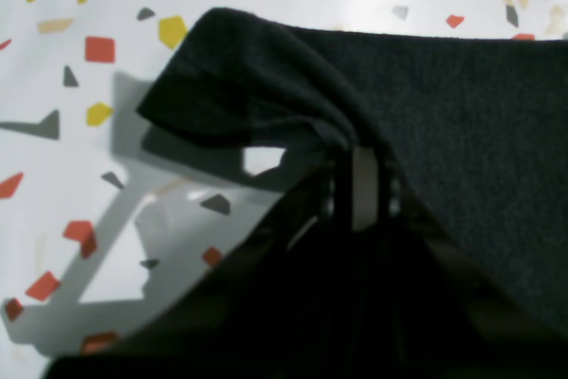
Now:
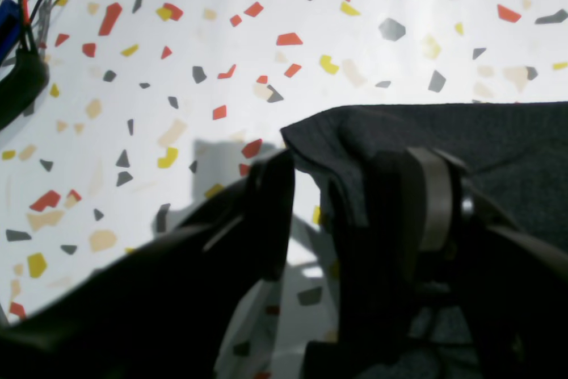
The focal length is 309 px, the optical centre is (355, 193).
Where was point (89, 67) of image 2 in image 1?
out of view
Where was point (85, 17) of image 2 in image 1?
out of view
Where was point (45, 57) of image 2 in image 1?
out of view
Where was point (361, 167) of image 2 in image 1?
moved
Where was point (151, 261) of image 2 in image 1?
on the gripper
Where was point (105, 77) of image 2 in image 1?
out of view
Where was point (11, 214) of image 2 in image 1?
out of view
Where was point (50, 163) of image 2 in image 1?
out of view
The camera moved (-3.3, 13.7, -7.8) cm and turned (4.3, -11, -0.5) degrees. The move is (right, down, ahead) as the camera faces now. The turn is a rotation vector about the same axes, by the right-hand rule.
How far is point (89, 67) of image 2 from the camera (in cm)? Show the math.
In image 1: out of view, so can't triangulate
Depth by eye ≈ 16.8 cm
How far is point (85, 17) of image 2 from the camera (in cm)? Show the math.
In image 1: out of view, so can't triangulate
Depth by eye ≈ 17.4 cm
